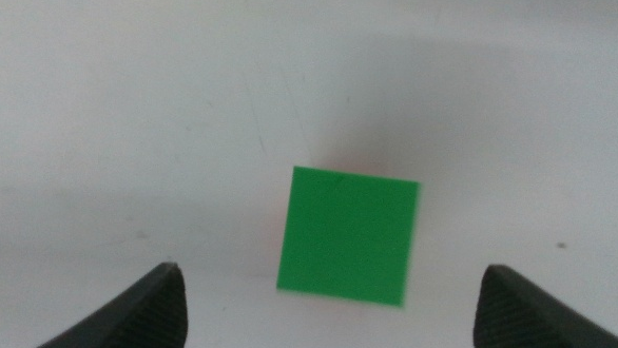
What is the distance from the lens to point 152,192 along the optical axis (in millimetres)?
265

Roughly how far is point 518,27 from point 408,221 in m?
0.173

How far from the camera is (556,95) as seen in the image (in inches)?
10.97

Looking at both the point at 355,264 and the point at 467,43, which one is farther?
the point at 467,43

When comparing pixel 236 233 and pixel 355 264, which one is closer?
pixel 355 264

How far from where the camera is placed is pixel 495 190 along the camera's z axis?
272 mm

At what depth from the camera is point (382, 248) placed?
169mm

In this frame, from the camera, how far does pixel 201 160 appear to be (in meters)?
0.267

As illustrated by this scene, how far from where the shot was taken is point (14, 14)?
27.0 centimetres

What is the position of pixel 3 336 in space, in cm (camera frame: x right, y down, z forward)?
(-16.6, 8.9, 25.5)

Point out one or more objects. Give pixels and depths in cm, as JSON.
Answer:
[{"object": "green cube", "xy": [350, 235], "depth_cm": 16.9}]

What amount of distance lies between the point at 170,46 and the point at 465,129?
0.175 m

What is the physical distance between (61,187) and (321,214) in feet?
0.560

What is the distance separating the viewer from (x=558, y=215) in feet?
0.890

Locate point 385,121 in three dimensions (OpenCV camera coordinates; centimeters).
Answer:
(4.4, -3.0, 27.4)

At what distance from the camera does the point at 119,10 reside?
0.273 metres

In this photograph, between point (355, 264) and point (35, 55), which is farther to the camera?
point (35, 55)

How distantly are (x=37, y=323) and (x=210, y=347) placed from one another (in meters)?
0.095
